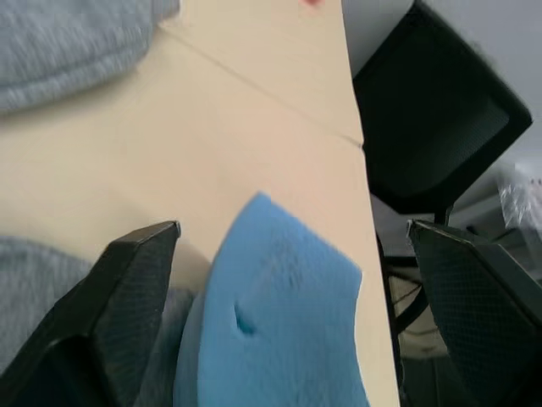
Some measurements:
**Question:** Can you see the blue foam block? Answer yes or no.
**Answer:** yes

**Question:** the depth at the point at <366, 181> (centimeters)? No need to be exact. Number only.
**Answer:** 31

